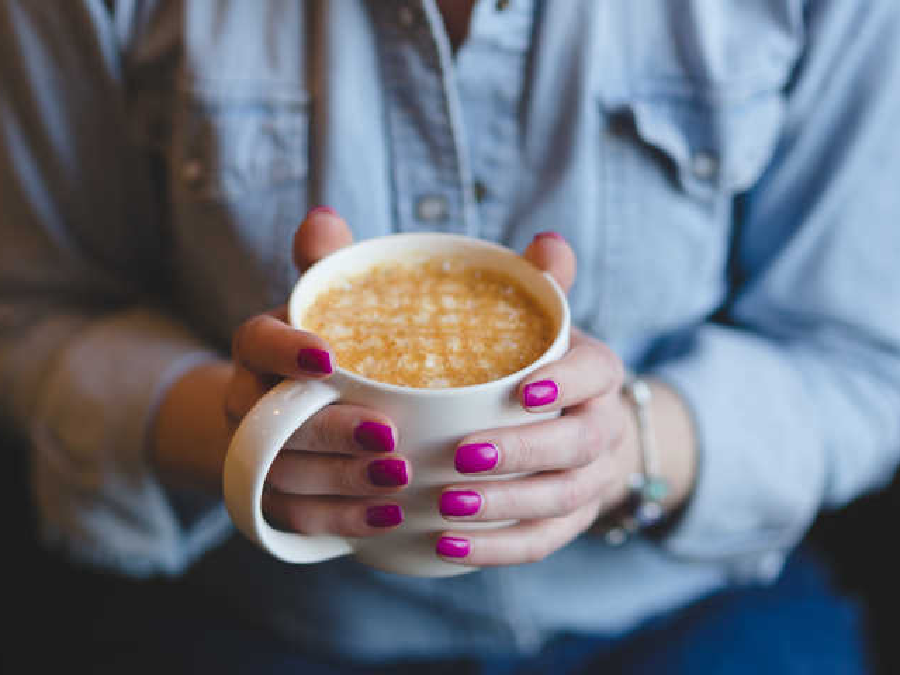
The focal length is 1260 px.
> What depth would a depth sensor at the camera report for the silver bracelet (inches)? Tell me briefly.
19.6 inches, roughly.
> Can you estimate how far the white ceramic mug at x=398, y=402 is from the silver bracelet at x=644, y=480 (inches)? Answer in a sentence.
They're about 6.6 inches apart.
> Find the depth of the white ceramic mug. Use inches. Answer in a sentence.
The depth is 14.3 inches.
> The white ceramic mug: how wide (inches)? Tell me briefly.
Around 3.5 inches, I'd say.
